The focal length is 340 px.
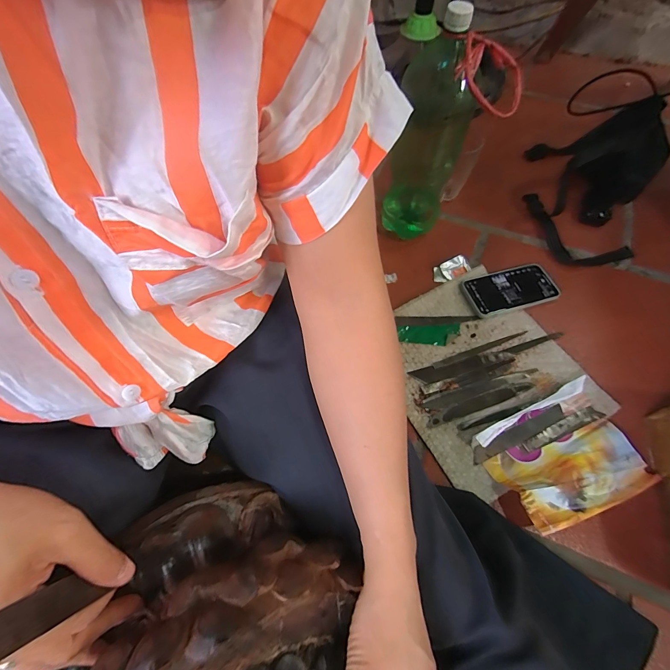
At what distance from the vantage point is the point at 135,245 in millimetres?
175

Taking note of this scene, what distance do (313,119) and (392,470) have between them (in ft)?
0.764

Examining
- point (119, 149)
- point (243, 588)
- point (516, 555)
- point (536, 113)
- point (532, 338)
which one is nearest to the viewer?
point (119, 149)

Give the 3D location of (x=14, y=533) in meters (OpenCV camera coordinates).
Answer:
(-0.174, 0.108, 0.186)

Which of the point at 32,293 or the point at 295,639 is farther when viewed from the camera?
the point at 295,639

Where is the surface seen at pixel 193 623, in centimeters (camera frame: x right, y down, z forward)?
(-8.5, 17.2, 20.5)

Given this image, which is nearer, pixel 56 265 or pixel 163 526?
pixel 56 265

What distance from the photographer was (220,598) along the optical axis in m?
0.217

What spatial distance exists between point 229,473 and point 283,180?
31.1 cm

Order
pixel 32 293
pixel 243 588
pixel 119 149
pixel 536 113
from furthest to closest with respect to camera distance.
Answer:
1. pixel 536 113
2. pixel 243 588
3. pixel 32 293
4. pixel 119 149

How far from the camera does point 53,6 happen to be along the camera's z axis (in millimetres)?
120

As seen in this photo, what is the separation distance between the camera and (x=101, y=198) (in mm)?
158

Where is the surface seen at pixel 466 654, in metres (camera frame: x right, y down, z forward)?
(0.106, 0.258, 0.276)

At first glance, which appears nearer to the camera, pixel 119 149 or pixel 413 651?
pixel 119 149

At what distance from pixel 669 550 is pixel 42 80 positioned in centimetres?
67.5

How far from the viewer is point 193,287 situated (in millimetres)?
206

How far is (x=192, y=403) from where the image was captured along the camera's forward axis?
1.033 ft

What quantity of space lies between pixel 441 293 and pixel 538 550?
38.5cm

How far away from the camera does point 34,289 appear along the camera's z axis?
18.3 centimetres

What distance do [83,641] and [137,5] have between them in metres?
0.333

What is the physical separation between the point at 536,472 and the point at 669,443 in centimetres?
16.9

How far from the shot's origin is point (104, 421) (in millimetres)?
252

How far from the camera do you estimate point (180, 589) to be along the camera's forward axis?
0.220 m
